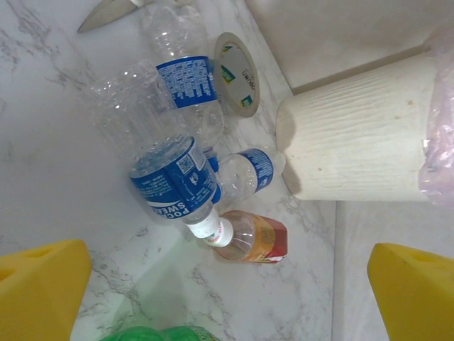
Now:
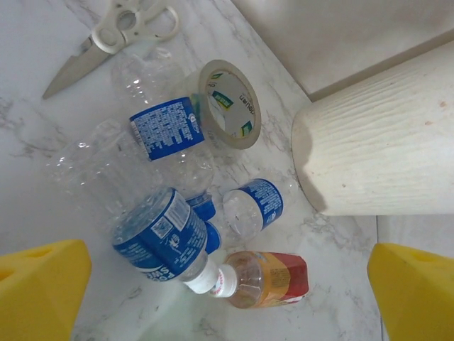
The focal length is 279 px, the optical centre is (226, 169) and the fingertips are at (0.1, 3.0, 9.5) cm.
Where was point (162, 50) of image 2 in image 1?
[192, 8]
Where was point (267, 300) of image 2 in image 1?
[255, 254]
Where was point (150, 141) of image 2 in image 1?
[172, 91]
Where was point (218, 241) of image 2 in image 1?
[219, 194]
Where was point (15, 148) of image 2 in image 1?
[50, 73]
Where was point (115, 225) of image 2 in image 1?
[144, 156]
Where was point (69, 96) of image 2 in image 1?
[100, 36]
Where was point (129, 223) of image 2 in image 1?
[157, 155]
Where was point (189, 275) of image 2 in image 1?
[193, 219]
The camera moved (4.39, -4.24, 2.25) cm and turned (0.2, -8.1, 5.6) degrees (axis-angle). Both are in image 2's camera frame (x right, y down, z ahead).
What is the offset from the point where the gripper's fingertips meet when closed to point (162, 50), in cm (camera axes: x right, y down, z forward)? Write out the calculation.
Same point in image 1: (192, 8)
Lens distortion: small
With the camera's turn undone = (192, 8) rotated by (-0.2, 8.1, -5.6) degrees = (216, 13)
Disparity in x = 216 − 162 = 54 px
Pixels from centre = 216 − 226 = -10 px
Depth = (focal length × move right − pixels from centre × move ahead) / disparity = (279 × 4.39 − (-10) × 2.25) / 54 = (1224.81 − (-22.5)) / 54 = 1247.31 / 54 = 23.1 cm
Right of the camera = (x − centre x) × depth / focal length = (162 − 226) × 23.1 / 279 = -5.3 cm
Down from the camera = (y − centre y) × depth / focal length = (50 − 169) × 23.1 / 279 = -9.9 cm
From the fingertips = (right, down, depth) − fingertips = (-5.3, -9.9, 23.1) − (0.1, 3.0, 9.5) = (-5.4, -12.9, 13.6) cm
Between the fingers? no
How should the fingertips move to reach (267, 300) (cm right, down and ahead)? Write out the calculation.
Same point in image 1: (255, 254)
Lens distortion: small
With the camera's turn undone = (255, 254) rotated by (-0.2, 8.1, -5.6) degrees = (304, 252)
Disparity in y = 252 − 300 = -48 px
Pixels from centre = 252 − 169 = 83 px
Depth = (focal length × move down − pixels from centre × move ahead) / disparity = (279 × (-4.24) − 83 × 2.25) / (-48) = (-1182.96 − 186.75) / (-48) = -1369.71 / (-48) = 28.5 cm
Right of the camera = (x − centre x) × depth / focal length = (267 − 226) × 28.5 / 279 = 4.2 cm
Down from the camera = (y − centre y) × depth / focal length = (300 − 169) × 28.5 / 279 = 13.4 cm
From the fingertips = (right, down, depth) − fingertips = (4.2, 13.4, 28.5) − (0.1, 3.0, 9.5) = (4.1, 10.4, 19.0) cm
Between the fingers? no
